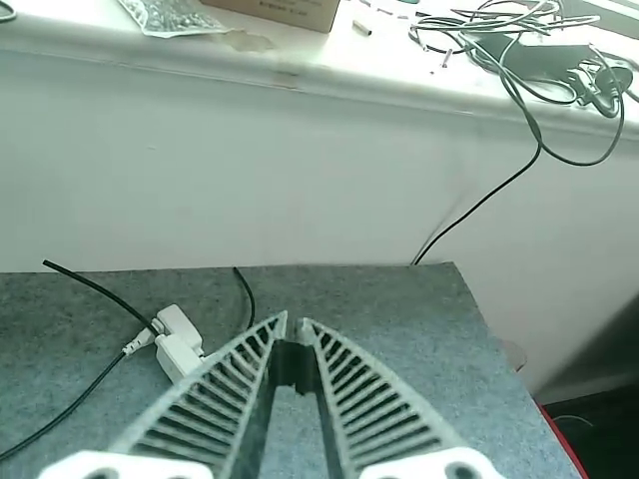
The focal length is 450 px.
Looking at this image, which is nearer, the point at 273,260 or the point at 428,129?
the point at 428,129

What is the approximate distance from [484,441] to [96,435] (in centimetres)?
36.0

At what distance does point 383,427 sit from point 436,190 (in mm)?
473

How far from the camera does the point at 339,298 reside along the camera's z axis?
1.767 feet

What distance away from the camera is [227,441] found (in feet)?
0.278

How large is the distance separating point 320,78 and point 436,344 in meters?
0.333

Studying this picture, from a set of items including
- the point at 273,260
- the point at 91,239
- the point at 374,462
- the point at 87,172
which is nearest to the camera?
the point at 374,462

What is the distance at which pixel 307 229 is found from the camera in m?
0.518

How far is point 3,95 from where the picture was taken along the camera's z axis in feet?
1.043

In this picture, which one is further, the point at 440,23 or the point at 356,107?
the point at 440,23

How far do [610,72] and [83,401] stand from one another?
606 mm

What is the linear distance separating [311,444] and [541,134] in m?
0.394

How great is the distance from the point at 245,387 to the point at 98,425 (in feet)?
1.105

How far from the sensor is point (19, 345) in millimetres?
393

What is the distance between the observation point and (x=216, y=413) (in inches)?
3.62

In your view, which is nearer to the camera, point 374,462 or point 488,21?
point 374,462

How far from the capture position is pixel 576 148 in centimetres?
52.3

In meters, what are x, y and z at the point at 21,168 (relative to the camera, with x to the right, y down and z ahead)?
(-0.250, -0.059, 0.363)

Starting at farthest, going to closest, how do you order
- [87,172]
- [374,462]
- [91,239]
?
[91,239] > [87,172] > [374,462]

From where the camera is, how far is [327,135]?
42.9cm

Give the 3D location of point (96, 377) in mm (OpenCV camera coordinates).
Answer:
(-204, 119, 393)

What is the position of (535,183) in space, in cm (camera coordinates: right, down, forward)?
(26.0, -7.3, 57.5)

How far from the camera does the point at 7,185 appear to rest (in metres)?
0.370
